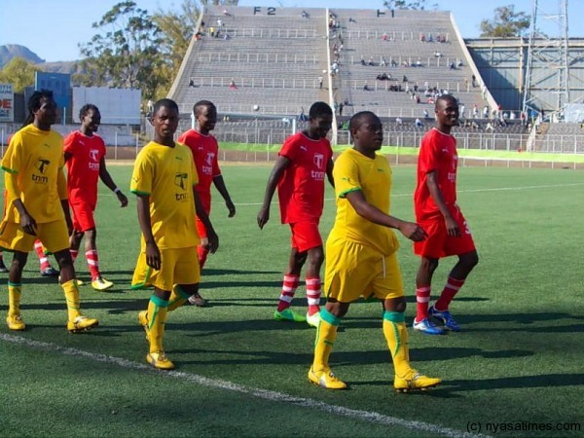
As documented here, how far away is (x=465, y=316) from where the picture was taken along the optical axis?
8195 mm

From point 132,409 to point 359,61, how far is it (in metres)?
69.2

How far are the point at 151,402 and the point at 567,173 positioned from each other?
120 feet

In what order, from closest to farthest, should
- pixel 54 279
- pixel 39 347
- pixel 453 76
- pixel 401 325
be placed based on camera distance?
1. pixel 401 325
2. pixel 39 347
3. pixel 54 279
4. pixel 453 76

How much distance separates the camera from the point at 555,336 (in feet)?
24.2

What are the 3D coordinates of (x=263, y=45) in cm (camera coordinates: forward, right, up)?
(7506, -254, 1535)

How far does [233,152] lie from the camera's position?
48.8m

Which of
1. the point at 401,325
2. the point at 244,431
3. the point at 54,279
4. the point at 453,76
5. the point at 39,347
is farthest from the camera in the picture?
the point at 453,76

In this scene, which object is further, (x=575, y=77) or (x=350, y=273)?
(x=575, y=77)

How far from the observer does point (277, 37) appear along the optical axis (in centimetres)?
7650

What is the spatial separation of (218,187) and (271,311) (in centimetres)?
161

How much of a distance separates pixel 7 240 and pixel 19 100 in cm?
5190

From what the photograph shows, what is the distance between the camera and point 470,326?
306 inches

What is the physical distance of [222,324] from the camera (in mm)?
7723

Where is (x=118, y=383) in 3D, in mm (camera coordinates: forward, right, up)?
(5758, -1177, -1112)

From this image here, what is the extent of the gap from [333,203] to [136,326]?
12.9 metres

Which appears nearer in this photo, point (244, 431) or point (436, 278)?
point (244, 431)

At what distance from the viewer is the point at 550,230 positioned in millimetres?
15688

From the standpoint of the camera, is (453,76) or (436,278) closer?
(436,278)

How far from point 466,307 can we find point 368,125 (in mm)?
3545

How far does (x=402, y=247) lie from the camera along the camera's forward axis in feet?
43.2

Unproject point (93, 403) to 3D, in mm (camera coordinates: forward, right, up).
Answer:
(5301, -1236, -1151)

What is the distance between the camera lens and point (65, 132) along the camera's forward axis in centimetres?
5300
